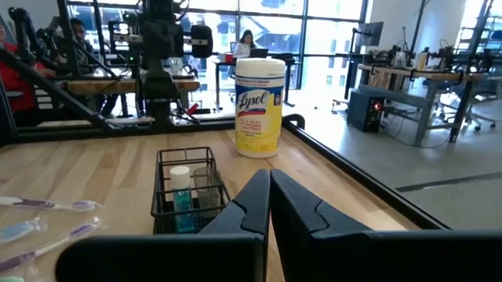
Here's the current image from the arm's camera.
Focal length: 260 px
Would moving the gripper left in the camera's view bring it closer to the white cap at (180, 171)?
yes
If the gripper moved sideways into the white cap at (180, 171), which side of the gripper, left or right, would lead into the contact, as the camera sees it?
left
